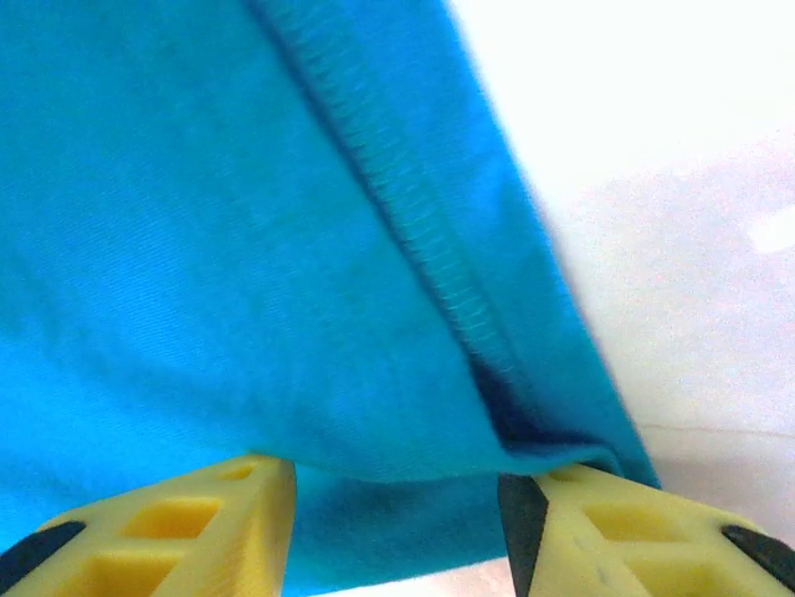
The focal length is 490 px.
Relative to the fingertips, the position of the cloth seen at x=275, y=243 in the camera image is higher.
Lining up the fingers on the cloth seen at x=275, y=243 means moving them 0.021 metres to the left and 0.044 metres up.
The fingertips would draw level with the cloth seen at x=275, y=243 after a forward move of 0.008 metres.
